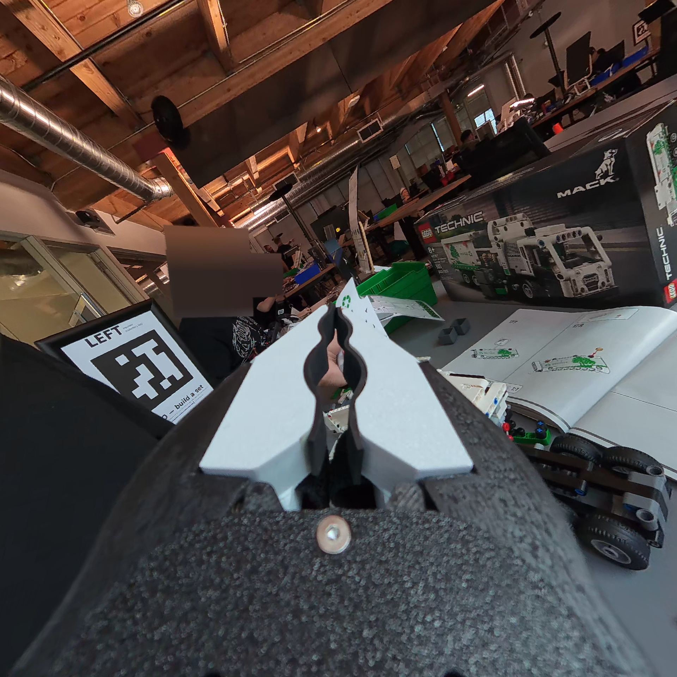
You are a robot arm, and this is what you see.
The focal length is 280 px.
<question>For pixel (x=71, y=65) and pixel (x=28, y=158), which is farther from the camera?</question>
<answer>Pixel (x=28, y=158)</answer>
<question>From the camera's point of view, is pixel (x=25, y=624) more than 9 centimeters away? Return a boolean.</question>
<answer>True</answer>
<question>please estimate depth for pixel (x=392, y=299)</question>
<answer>59.5 centimeters</answer>
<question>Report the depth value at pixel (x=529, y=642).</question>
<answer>3.9 centimeters</answer>
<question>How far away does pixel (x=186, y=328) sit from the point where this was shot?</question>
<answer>123.1 centimeters</answer>
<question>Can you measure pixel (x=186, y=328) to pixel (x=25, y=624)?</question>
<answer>116.6 centimeters</answer>
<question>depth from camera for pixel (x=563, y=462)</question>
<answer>21.0 centimeters</answer>
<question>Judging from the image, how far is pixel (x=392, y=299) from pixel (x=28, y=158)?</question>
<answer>475.4 centimeters</answer>
